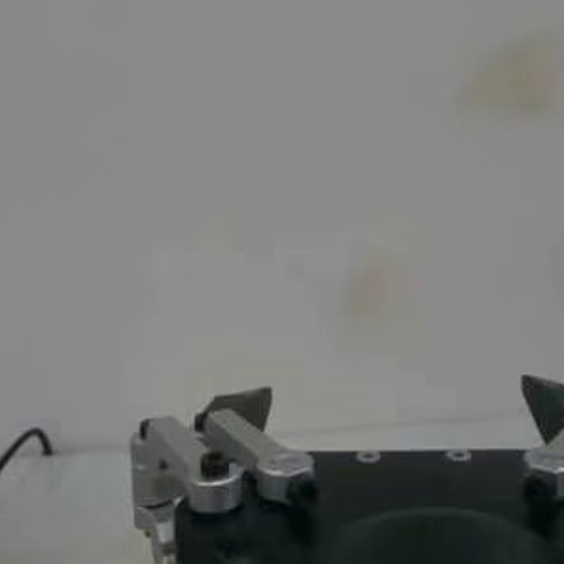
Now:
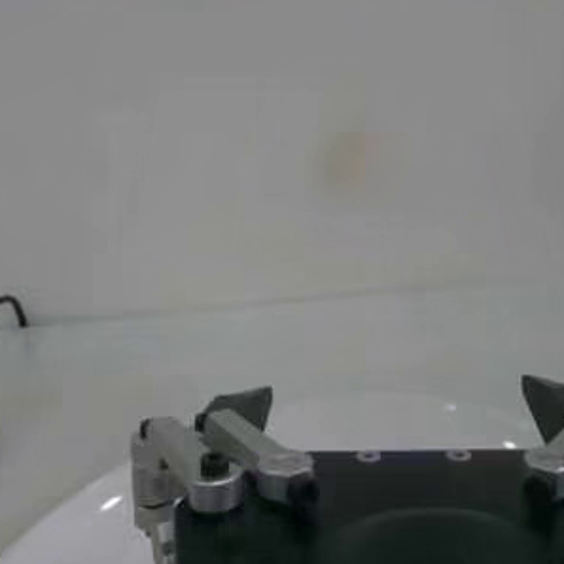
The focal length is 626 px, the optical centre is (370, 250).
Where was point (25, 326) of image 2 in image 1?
[51, 455]
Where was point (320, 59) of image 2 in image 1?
[343, 199]
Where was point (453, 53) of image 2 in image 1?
[476, 192]
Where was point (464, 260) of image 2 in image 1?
[491, 392]
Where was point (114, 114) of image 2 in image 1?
[141, 253]
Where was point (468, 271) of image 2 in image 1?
[495, 404]
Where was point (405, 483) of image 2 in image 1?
on the gripper
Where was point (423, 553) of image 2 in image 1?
on the gripper
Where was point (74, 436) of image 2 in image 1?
out of view
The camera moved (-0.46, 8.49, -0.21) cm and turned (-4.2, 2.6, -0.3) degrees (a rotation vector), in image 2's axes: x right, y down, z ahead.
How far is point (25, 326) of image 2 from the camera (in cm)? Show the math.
In image 1: (51, 455)
Lens distortion: small
Corrected for the turn = (51, 455) rotated by (4.2, -2.6, 0.3) degrees = (21, 408)
Shift in y = 408 - 326 = 82 px
Pixels from centre = 408 - 250 = 158 px
Depth = (focal length · move down - pixels from centre · move ahead) / shift = (626 · 8.49 - 158 · (-0.21)) / 82 = (5314.74 - (-33.18)) / 82 = 5347.92 / 82 = 65.2 cm
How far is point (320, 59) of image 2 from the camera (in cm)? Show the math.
In image 1: (343, 199)
Lens distortion: small
Corrected for the turn = (343, 199) rotated by (4.2, -2.6, 0.3) degrees = (314, 152)
Shift in y = 152 - 59 = 93 px
Pixels from centre = 152 - 250 = -98 px
Depth = (focal length · move down - pixels from centre · move ahead) / shift = (626 · 8.49 - (-98) · (-0.21)) / 93 = (5314.74 - 20.58) / 93 = 5294.16 / 93 = 56.9 cm
